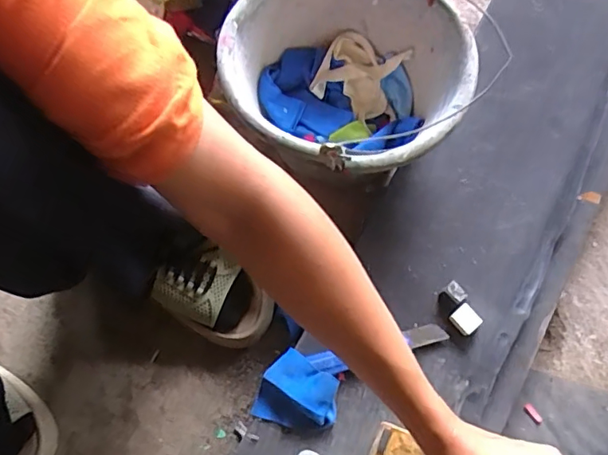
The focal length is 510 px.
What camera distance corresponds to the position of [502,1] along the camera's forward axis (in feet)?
2.15

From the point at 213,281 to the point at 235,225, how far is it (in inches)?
10.36

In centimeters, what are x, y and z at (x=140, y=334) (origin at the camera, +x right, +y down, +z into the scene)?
(-18.5, 12.1, 57.1)

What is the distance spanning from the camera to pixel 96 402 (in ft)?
1.81

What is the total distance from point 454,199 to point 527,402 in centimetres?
22.8

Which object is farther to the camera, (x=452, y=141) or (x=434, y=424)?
(x=452, y=141)

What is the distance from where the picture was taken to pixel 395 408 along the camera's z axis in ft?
1.13

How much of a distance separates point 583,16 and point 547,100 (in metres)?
0.14

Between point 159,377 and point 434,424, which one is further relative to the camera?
point 159,377

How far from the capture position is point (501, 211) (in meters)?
0.56

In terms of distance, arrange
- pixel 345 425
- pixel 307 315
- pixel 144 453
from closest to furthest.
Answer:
pixel 307 315 < pixel 345 425 < pixel 144 453

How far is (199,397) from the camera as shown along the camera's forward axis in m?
0.55

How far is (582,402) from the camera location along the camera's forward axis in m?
0.54

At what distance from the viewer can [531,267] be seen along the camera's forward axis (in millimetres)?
540

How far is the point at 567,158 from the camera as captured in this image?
59.2cm

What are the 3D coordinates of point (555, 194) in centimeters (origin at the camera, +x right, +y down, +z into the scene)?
(28.2, -3.7, 57.7)

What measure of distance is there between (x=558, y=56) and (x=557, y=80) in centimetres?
4.1

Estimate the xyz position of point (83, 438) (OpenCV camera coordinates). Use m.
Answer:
(-0.237, 0.227, 0.538)

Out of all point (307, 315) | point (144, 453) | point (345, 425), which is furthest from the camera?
point (144, 453)

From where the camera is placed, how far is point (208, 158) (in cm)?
25.9

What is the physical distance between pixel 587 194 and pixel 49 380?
64.1 cm

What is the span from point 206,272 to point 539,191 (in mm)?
379

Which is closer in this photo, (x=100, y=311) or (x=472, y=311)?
(x=472, y=311)
